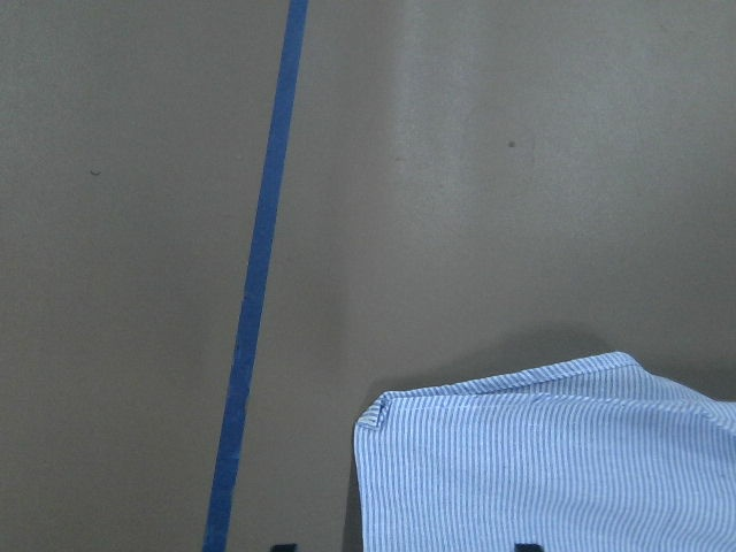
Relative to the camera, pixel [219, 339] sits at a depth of 0.252m.
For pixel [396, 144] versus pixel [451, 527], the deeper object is pixel [396, 144].
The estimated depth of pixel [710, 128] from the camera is 0.290m.
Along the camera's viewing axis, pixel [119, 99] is 0.271m out.
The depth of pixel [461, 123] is 0.281m.
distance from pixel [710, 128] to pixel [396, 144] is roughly 0.173m
